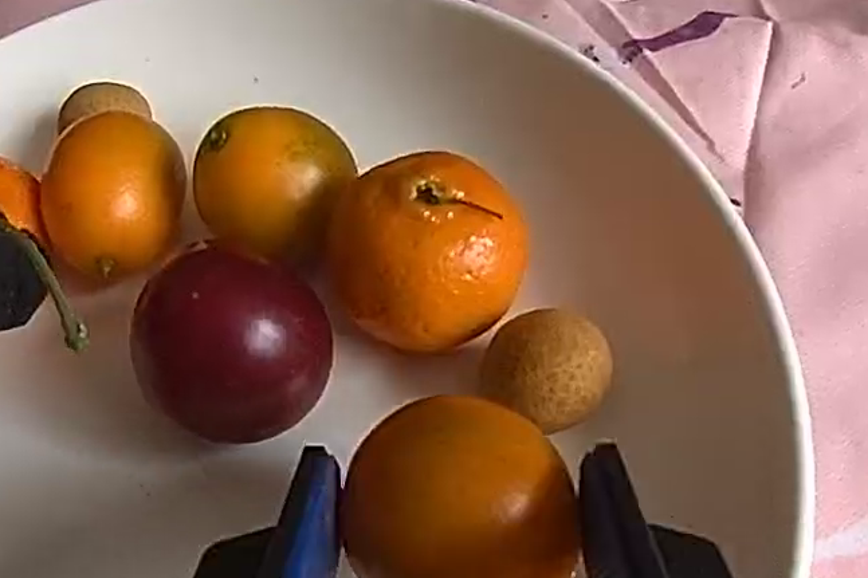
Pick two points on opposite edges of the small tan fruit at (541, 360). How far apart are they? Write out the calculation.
Actual size ≈ 2.4 cm
Edge pixels: (496, 334), (603, 397)
Size in pixels = √((603 − 496)² + (397 − 334)²) = 124 px
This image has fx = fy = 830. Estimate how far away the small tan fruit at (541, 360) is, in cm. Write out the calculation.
Distance from the camera = focal length × actual size ÷ size in pixels = 830 × 2.4 ÷ 124 = 16.1 cm
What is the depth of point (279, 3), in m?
0.215
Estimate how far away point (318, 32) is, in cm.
21.5
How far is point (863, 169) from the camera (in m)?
0.207
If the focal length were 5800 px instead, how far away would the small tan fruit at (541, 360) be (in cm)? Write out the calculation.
Distance from the camera = focal length × actual size ÷ size in pixels = 5800 × 2.4 ÷ 124 = 112.3 cm
